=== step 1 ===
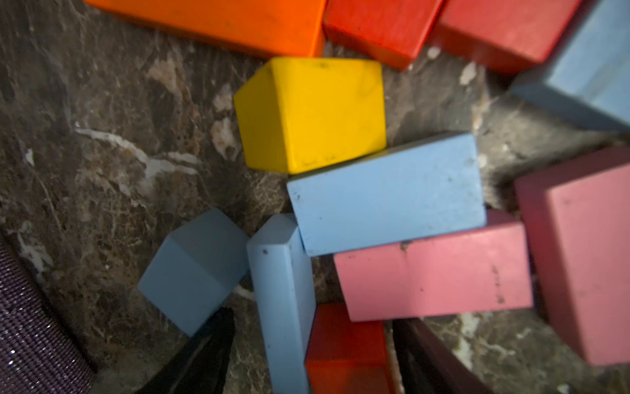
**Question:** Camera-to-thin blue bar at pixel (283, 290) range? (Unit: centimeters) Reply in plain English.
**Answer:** I'd estimate 7.2 cm.

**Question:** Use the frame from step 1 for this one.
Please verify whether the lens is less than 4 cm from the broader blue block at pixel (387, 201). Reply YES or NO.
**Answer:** NO

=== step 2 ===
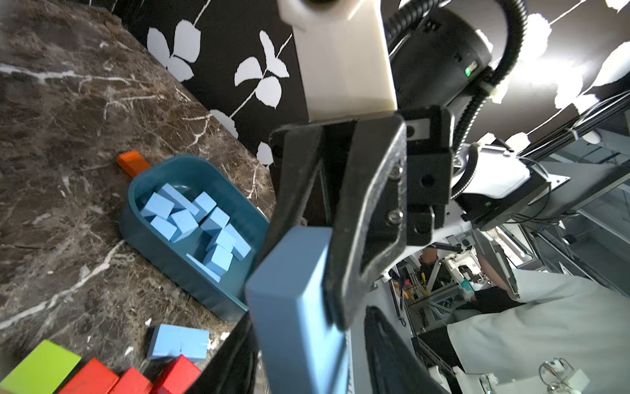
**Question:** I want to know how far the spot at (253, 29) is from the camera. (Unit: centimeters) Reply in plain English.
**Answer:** The spot at (253, 29) sits about 56.7 cm away.

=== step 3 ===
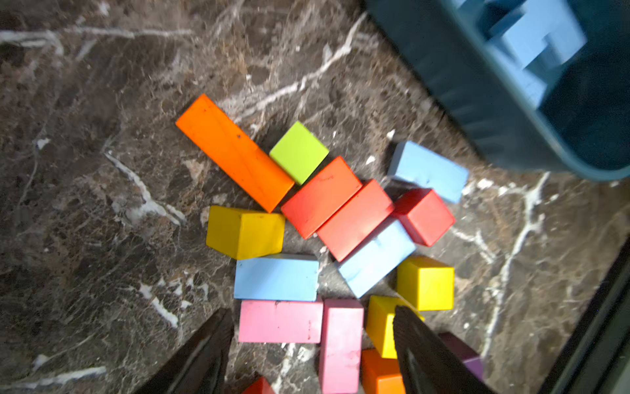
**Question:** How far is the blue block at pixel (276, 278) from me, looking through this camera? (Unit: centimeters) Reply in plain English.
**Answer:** Approximately 16.0 cm.

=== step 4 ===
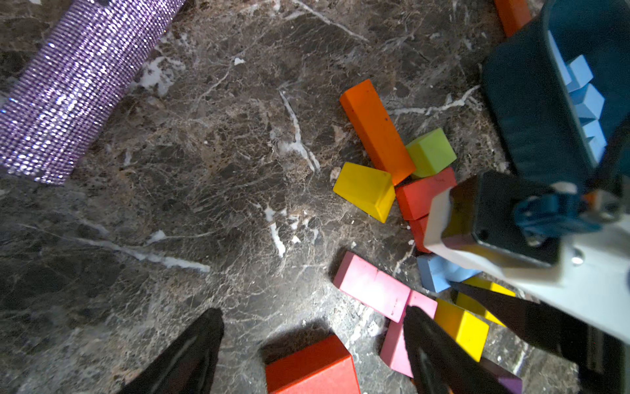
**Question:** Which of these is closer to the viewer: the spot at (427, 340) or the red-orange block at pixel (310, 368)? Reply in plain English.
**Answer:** The spot at (427, 340) is closer.

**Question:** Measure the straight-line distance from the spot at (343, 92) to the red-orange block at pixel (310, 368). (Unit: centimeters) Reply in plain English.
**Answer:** Best guess: 19.9 cm.

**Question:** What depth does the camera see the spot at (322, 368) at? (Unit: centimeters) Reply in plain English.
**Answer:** 14.6 cm.

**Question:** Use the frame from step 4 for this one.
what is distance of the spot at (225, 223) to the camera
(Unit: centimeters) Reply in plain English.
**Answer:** Roughly 16.7 cm from the viewpoint.

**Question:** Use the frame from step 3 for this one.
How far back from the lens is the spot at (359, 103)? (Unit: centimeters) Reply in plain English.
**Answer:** The spot at (359, 103) sits about 18.6 cm away.

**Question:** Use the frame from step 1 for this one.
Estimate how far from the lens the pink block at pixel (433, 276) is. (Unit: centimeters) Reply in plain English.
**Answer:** Depth: 7.4 cm.

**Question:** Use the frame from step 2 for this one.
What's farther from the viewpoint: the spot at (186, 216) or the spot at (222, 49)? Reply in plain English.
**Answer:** The spot at (222, 49) is deeper.

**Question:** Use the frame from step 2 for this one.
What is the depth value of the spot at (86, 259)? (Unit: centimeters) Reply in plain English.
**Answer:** Roughly 23.9 cm.

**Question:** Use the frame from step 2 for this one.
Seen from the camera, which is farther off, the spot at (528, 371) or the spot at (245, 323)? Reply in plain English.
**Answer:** The farther one is the spot at (528, 371).

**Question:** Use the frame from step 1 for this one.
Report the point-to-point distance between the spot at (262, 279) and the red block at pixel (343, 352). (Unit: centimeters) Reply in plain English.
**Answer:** 3.8 cm

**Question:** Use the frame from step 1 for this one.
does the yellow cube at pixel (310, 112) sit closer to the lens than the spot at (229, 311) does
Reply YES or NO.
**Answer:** YES

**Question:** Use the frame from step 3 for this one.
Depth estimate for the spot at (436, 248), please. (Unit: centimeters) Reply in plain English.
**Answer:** 19.4 cm.

